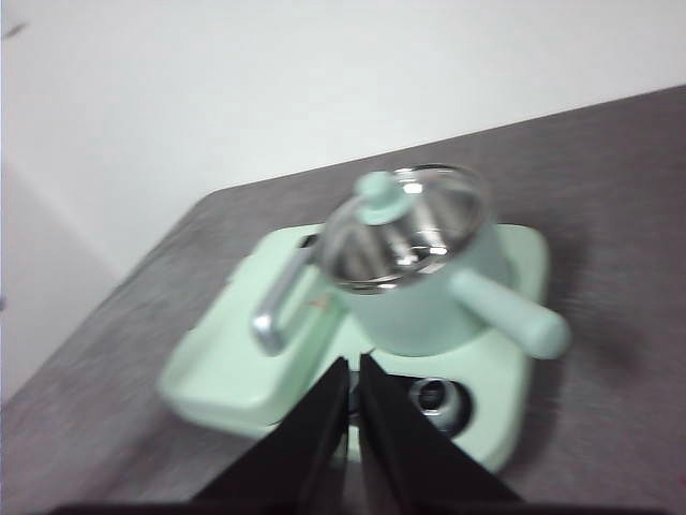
Edge to edge, how wide is the mint-green knob located at [387, 201]? I need it in centimetres.
Answer: 3.7 cm
